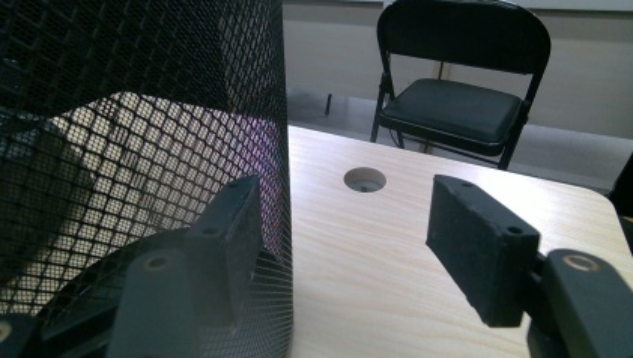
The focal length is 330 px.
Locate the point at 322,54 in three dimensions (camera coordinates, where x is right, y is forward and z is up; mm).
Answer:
(30, 1599, 608)

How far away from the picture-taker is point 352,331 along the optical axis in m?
0.240

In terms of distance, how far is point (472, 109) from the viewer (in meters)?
1.059

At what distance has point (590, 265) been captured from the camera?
0.063 meters

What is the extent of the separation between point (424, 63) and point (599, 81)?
610mm

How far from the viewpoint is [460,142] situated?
963 millimetres

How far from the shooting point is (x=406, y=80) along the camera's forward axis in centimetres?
144.1

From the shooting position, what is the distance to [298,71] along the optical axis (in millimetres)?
1716

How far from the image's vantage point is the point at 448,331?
9.33 inches

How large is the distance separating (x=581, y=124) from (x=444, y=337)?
142.0 cm

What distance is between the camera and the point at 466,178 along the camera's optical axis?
1.262ft

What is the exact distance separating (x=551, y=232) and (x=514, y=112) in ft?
2.909

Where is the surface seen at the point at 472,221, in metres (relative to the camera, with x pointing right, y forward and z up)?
(0.038, 0.080, -0.011)

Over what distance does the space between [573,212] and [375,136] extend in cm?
87.4

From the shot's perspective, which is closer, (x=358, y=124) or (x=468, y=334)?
(x=468, y=334)

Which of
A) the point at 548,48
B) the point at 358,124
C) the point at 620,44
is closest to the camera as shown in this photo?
the point at 548,48

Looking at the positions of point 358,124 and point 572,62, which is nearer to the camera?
point 572,62

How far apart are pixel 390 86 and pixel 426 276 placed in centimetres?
95.6

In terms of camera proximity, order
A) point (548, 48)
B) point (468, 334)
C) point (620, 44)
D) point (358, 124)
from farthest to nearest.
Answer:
point (358, 124), point (620, 44), point (548, 48), point (468, 334)

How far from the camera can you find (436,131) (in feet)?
3.241

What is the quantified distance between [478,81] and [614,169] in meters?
0.666

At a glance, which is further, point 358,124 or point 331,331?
point 358,124

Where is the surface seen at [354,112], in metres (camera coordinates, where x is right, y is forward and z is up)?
(0.232, 2.017, 0.413)
